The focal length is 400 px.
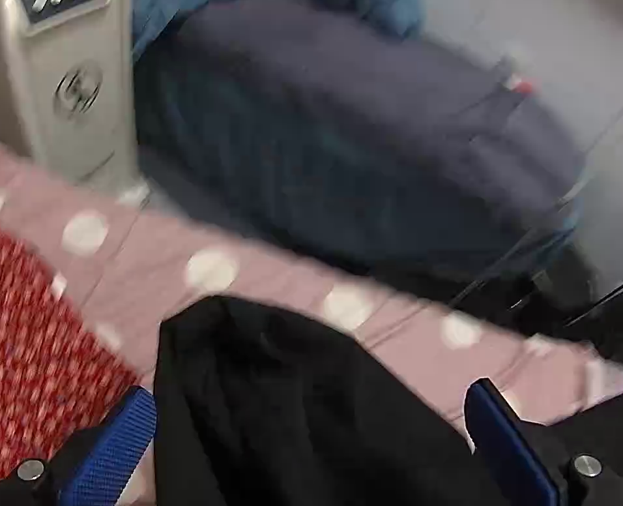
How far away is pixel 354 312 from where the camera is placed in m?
0.579

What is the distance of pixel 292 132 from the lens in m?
1.047

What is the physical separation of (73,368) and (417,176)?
0.810m

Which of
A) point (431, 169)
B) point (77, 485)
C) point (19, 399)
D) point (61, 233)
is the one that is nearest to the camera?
point (77, 485)

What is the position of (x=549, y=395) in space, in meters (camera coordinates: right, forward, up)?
(0.423, 0.586, -0.248)

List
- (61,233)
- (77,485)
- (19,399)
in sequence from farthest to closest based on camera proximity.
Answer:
(61,233) → (19,399) → (77,485)

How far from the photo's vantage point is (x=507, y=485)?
0.082 metres

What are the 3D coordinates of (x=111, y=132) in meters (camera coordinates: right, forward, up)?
(-0.616, 1.092, 0.379)

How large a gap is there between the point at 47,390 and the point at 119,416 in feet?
1.184

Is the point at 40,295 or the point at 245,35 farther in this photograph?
the point at 245,35

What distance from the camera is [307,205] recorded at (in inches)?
46.99

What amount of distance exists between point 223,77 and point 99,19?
40.0cm

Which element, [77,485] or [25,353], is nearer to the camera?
[77,485]

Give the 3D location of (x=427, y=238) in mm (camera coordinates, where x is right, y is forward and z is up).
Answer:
(308, 1033, 38)

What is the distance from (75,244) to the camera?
52.3 cm

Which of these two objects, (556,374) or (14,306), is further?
(556,374)

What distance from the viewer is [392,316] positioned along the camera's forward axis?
59.2cm

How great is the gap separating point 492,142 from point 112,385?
908 millimetres

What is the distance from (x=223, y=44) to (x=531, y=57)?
1.053m

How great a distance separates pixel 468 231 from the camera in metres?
0.942

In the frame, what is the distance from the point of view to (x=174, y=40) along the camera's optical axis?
104.5cm

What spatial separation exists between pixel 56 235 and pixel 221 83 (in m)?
0.728

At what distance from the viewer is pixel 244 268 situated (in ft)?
1.891
